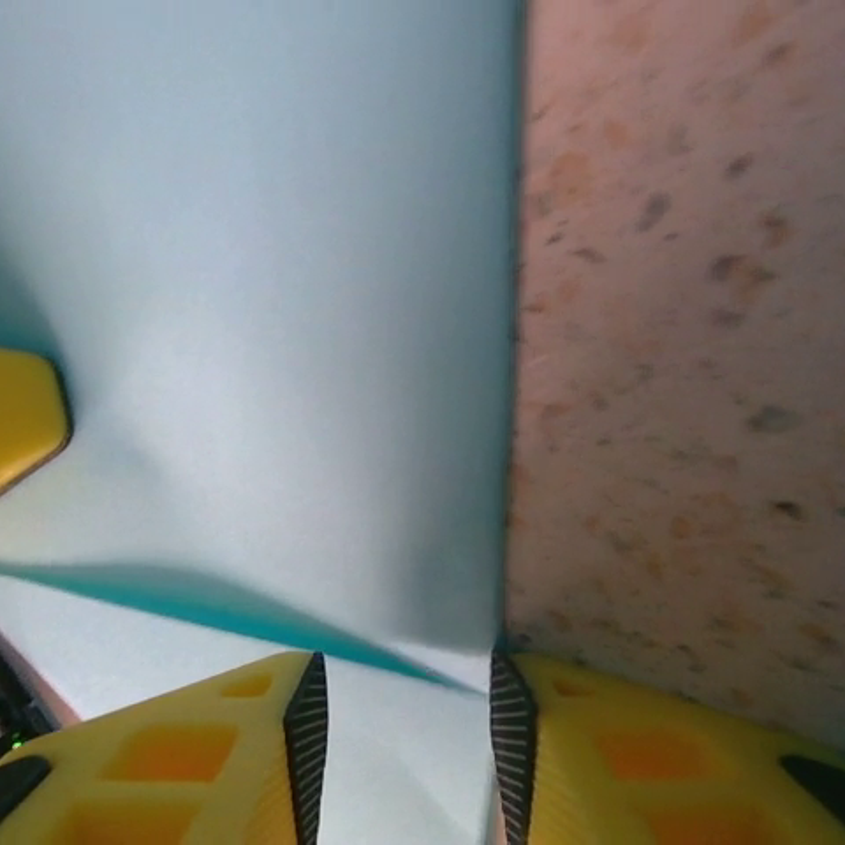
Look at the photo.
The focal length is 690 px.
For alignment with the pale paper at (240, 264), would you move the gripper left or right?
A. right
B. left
B
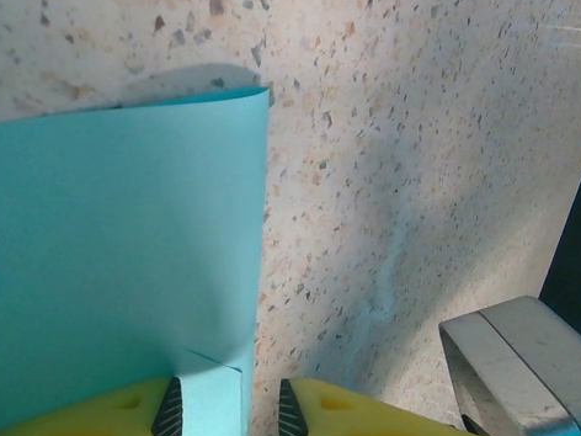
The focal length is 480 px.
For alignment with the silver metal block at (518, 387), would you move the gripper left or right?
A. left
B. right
B
